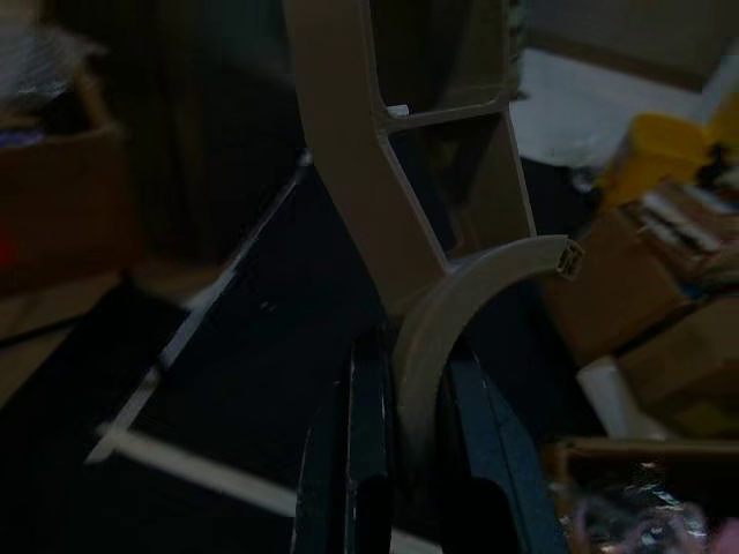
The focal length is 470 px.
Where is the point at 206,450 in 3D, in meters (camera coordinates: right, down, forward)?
(-0.276, 0.300, 0.783)

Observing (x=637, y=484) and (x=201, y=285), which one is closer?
(x=637, y=484)

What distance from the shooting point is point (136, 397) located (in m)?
0.831

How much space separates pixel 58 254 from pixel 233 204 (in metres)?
0.535

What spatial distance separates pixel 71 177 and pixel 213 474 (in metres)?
0.532

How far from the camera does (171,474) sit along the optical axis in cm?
75.2

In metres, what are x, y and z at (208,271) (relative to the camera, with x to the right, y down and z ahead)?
(-0.358, 0.001, 1.033)

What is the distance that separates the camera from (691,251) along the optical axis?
78.8 cm

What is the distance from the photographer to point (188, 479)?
0.749 meters

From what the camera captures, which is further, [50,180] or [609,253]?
[609,253]

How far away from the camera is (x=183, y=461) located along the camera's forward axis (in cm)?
76.6

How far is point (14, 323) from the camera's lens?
2.945 ft

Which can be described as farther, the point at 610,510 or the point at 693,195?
the point at 693,195

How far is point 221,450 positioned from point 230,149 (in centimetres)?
54.6

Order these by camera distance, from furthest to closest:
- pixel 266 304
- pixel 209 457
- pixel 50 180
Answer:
1. pixel 266 304
2. pixel 209 457
3. pixel 50 180

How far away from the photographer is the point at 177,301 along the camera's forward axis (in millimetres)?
974

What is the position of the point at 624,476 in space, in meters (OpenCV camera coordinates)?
(0.277, 0.224, 0.513)

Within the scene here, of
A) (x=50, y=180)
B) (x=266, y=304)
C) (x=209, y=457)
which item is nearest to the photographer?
(x=50, y=180)

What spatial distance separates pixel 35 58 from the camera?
0.490m

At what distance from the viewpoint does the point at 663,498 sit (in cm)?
49.4

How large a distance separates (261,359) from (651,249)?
2.427 feet

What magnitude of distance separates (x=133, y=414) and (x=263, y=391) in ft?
0.731

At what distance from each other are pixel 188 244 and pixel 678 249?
36.10 inches
